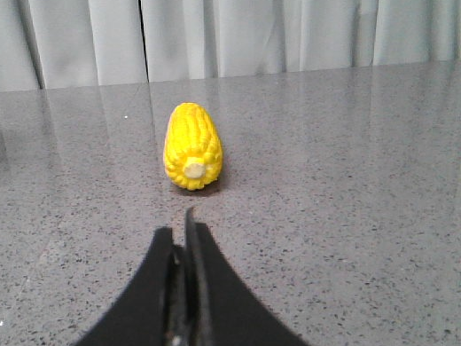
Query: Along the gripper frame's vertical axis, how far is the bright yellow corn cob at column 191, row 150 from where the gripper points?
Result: The gripper should go 63mm down.
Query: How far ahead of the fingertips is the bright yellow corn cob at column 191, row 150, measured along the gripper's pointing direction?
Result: 234mm in the pointing direction.
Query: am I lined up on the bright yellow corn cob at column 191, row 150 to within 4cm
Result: no
